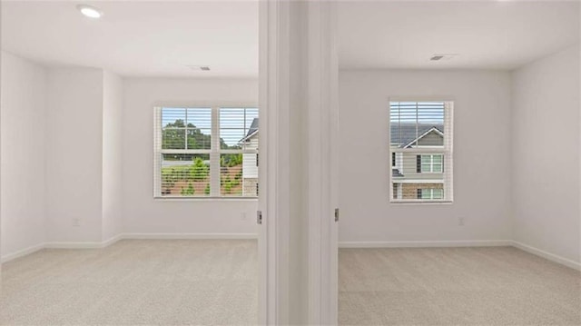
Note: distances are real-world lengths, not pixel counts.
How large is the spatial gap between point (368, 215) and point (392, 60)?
7.03ft

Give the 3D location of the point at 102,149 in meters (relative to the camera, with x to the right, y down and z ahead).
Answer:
(-2.64, -0.19, 5.35)

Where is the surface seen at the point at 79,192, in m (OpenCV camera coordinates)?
(-2.96, 0.42, 5.37)

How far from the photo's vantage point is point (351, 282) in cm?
377

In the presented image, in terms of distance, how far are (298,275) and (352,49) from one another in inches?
131

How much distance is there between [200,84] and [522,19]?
171 inches

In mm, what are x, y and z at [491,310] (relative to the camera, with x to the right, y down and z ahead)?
(1607, 1175, 3057)

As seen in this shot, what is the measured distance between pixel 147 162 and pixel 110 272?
2258mm

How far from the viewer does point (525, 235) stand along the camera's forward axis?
523 centimetres

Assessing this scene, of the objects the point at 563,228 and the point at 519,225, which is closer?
the point at 563,228

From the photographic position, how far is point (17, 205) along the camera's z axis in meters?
4.81

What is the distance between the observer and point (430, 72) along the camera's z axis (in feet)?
18.0

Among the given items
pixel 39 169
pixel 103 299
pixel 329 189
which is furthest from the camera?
pixel 39 169

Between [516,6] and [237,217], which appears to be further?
[237,217]

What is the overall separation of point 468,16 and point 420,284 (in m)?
2.56

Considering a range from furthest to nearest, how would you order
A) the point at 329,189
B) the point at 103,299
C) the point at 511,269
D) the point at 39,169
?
the point at 39,169
the point at 511,269
the point at 103,299
the point at 329,189

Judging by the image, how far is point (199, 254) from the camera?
493 cm

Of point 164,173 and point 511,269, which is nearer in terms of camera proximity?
point 511,269

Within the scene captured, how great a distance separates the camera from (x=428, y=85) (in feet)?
18.1

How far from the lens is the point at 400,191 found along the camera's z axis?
5.57 metres

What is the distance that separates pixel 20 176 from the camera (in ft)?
16.0

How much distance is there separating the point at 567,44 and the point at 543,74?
55cm

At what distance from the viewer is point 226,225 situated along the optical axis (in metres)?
5.98
